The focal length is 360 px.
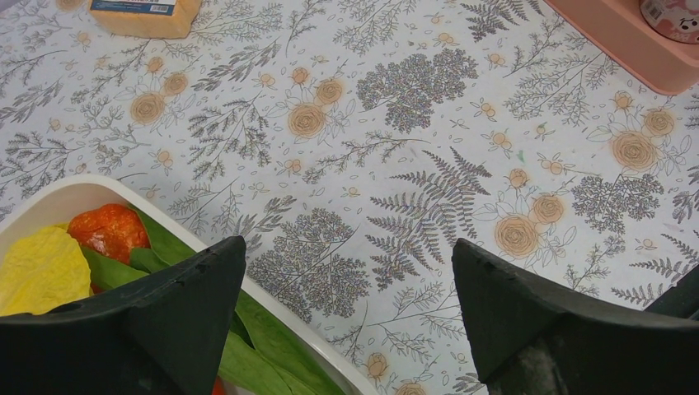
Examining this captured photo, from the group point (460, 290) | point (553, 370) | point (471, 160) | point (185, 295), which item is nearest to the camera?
point (553, 370)

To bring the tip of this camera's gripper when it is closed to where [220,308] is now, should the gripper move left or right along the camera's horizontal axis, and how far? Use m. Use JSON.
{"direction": "left", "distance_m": 0.043}

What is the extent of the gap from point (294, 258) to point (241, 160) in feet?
0.39

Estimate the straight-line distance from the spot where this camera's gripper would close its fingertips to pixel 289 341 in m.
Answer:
0.16

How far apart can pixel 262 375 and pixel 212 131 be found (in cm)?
25.1

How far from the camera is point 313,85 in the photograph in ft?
1.27

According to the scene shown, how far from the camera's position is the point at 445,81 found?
37.6cm

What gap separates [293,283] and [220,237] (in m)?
0.09

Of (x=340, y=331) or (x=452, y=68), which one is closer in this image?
(x=340, y=331)

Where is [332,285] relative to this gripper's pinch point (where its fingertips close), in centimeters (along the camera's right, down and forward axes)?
(-1.5, 6.0, 18.0)

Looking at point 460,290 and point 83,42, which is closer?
point 460,290

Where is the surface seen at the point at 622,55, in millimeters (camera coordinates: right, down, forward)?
(279, -150, 360)

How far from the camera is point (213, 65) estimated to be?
40.2cm

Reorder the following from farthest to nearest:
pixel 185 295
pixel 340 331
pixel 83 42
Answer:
pixel 83 42 > pixel 340 331 > pixel 185 295

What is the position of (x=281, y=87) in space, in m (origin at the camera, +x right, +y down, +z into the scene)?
(-0.076, -0.125, 0.388)

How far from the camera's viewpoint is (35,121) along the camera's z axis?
0.40 m

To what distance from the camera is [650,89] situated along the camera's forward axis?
357mm

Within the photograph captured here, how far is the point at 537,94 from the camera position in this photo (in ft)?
1.20

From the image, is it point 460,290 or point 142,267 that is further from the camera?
point 142,267

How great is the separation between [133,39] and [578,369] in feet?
1.70

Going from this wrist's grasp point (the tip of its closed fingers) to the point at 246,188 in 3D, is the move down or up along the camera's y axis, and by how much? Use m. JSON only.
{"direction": "up", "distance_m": 0.031}

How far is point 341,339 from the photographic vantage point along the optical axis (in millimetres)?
316

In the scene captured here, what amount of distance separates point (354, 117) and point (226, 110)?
140 mm

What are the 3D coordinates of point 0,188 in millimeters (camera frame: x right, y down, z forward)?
(-379, -14, 380)

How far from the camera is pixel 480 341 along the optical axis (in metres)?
0.11

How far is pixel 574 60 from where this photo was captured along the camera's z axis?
14.63 inches

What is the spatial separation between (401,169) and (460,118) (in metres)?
0.08
